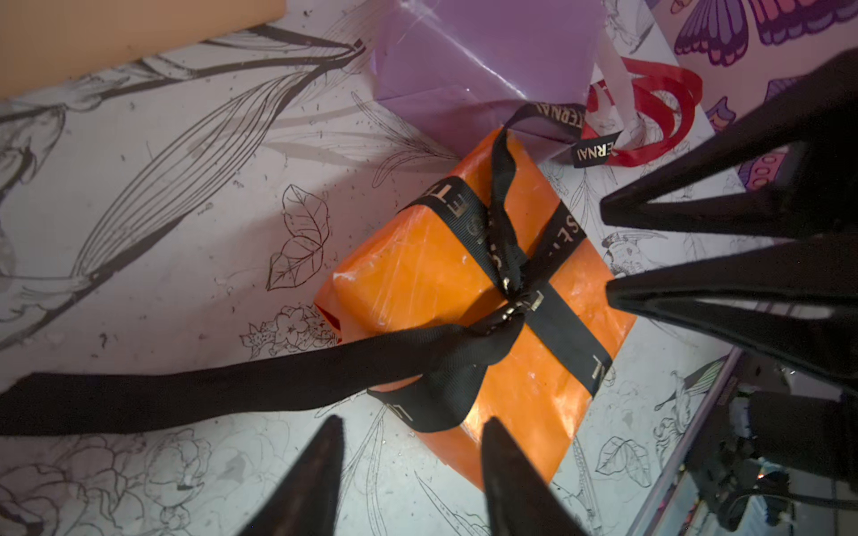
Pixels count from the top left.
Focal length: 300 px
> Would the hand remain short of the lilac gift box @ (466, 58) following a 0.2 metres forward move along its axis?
no
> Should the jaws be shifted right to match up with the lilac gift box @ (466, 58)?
yes
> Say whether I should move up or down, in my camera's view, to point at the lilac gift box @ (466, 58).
Move the hand up.
